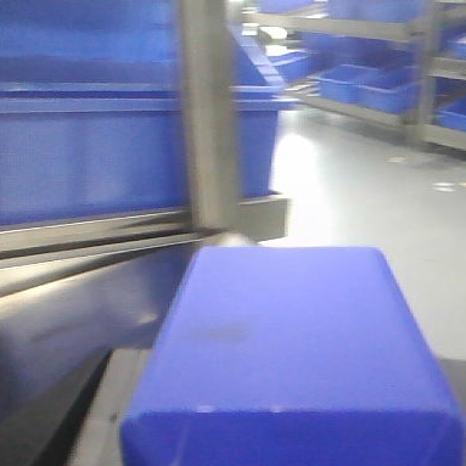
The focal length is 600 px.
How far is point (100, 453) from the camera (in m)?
0.087
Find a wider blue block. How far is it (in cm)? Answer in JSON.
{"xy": [288, 366], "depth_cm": 8.3}
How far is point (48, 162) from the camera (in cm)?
73.2
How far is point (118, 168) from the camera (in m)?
0.784
